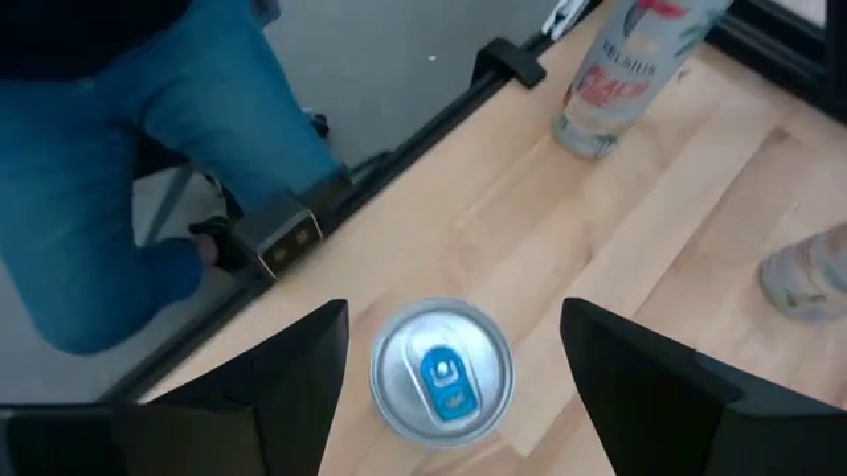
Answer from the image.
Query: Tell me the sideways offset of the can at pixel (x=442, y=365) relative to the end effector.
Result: 3 mm to the left.
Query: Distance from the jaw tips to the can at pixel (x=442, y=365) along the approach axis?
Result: 29 mm.
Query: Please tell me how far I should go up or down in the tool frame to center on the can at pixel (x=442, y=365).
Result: 38 mm down.
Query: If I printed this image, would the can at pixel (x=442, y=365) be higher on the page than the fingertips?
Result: No.
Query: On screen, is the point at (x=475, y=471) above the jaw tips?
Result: No.
